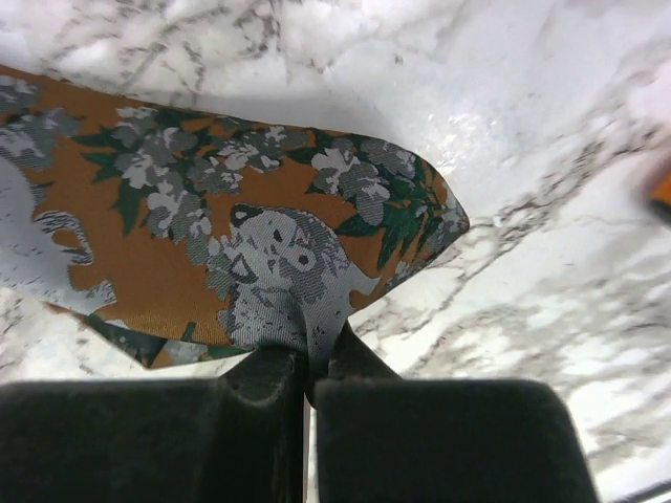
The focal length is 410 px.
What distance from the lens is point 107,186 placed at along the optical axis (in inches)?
4.82

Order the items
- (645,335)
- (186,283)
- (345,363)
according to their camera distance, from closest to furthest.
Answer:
1. (345,363)
2. (186,283)
3. (645,335)

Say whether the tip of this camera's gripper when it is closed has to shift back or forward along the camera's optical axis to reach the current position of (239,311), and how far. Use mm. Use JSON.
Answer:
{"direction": "back", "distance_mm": 34}

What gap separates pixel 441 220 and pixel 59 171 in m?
0.118

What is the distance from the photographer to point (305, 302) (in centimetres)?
11.2

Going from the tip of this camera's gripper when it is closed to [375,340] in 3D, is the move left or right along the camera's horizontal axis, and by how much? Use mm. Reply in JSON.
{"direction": "right", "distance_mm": 22}

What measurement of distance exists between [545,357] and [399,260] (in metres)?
0.112

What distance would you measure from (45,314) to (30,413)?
6.58 inches

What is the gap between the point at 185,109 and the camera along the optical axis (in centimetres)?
13.6

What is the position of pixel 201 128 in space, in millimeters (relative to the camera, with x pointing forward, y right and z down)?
(133, -45, -41)

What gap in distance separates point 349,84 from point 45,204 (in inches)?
3.93

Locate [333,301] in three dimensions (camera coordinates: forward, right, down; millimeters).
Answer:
(114, -1, 13)

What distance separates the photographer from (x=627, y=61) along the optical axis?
13.5 cm

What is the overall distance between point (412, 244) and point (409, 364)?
8.2 cm

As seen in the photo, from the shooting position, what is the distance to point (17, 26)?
0.406 feet

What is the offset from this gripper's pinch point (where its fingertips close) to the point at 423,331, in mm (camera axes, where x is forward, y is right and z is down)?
(31, 43, 14)

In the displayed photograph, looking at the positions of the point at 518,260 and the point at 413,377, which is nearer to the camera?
the point at 518,260

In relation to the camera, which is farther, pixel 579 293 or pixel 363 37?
pixel 579 293

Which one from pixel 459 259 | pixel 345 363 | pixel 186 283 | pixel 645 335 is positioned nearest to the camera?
pixel 345 363

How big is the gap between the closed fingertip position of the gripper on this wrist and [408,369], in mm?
65

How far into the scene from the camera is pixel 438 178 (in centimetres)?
13.7

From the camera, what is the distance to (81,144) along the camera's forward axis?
125mm

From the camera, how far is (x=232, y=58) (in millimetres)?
130

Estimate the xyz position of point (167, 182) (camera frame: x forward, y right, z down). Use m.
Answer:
(0.124, -0.052, -0.022)

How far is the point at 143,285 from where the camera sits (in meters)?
0.118

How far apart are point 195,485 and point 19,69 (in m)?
0.153

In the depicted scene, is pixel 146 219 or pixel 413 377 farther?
pixel 413 377
